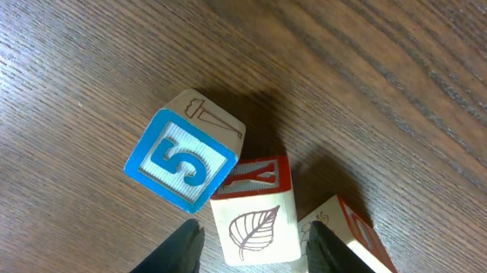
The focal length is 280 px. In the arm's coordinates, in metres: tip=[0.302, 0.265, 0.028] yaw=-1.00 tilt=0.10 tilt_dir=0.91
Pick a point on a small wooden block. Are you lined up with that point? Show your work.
Small wooden block: pixel (252, 201)
Where the gripper would land: (252, 222)
Gap right in the picture ≈ 0.000 m
Gap up in the picture ≈ 0.009 m
Picture right, in the arm's axes = (cos(yaw), sin(yaw)) = (cos(-1.00), sin(-1.00)) = (0.540, -0.841)
Picture up, in the arm's axes = (-sin(yaw), cos(yaw)) = (0.841, 0.540)
Move = gap right * picture right + gap up * picture up = 0.000 * (0.540, -0.841) + 0.009 * (0.841, 0.540) = (0.008, 0.005) m
Goal = tip + move = (0.302, 0.265) + (0.008, 0.005) = (0.310, 0.270) m
Distance to move = sqrt(0.008^2 + 0.005^2) = 0.009 m
Lined up (within 0.02 m)? 0.009 < 0.02, so yes
